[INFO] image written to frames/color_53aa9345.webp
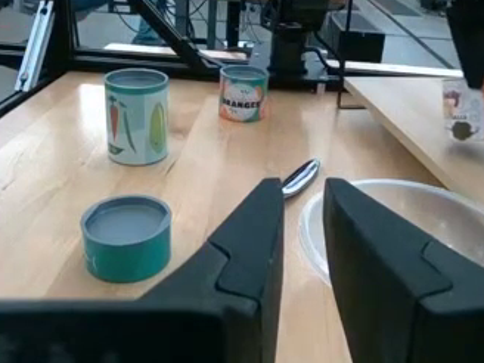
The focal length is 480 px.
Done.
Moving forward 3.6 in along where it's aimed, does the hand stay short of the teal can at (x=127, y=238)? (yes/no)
yes

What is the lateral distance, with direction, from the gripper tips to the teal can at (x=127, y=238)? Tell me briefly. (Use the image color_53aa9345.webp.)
Approximately 4.2 in to the left.

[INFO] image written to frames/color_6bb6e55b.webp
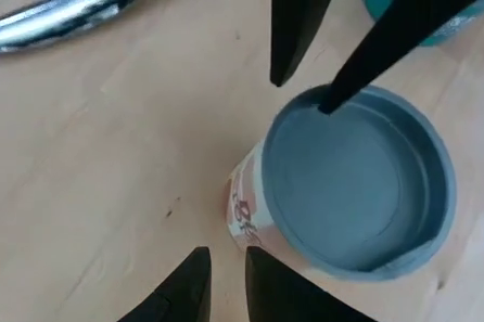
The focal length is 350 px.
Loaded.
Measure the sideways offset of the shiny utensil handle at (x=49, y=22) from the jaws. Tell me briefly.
My estimate is 2.9 in to the left.

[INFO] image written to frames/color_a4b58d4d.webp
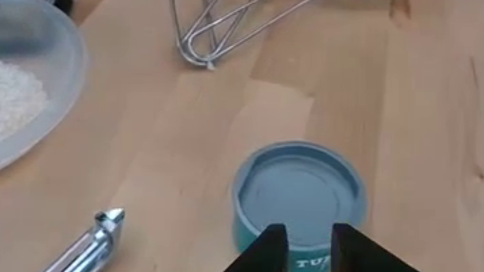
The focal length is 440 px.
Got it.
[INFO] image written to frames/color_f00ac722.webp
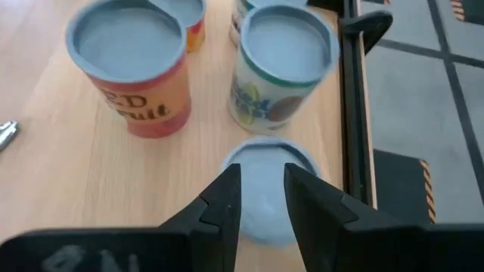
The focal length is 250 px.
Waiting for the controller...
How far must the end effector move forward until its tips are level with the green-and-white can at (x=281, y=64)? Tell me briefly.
Something like 2.4 in.

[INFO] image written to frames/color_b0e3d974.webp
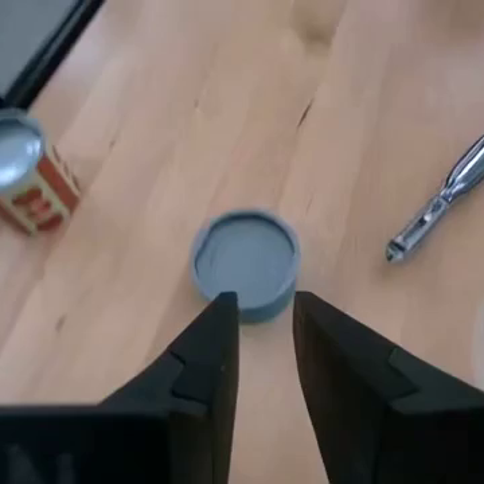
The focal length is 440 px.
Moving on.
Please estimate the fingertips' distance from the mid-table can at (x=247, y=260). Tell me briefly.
That's about 6.0 in.

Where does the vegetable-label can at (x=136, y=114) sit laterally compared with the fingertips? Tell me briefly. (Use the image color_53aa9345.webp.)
Best guess: 5.3 in to the left.

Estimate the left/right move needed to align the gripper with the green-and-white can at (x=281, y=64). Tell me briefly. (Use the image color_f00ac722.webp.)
Close to 0.6 in to the right.

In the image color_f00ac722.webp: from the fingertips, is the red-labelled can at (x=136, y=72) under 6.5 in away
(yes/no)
yes

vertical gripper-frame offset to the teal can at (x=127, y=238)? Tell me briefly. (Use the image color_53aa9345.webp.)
Nudge it 5.6 in down.

